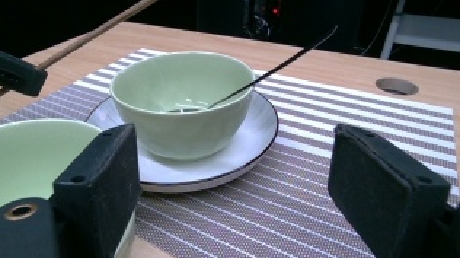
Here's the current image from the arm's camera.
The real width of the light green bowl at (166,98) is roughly 3.9 in.
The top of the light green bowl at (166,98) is 2.9 in above the table.
